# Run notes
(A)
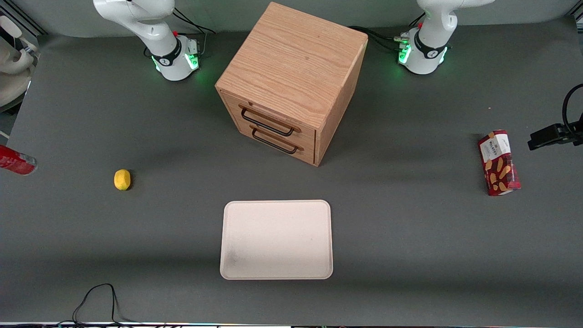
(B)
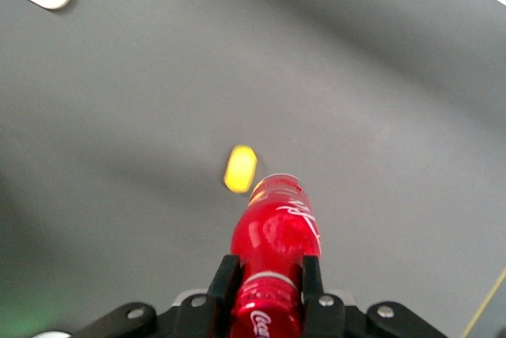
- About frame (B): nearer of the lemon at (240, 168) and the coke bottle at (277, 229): The coke bottle
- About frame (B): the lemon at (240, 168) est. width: 49 mm
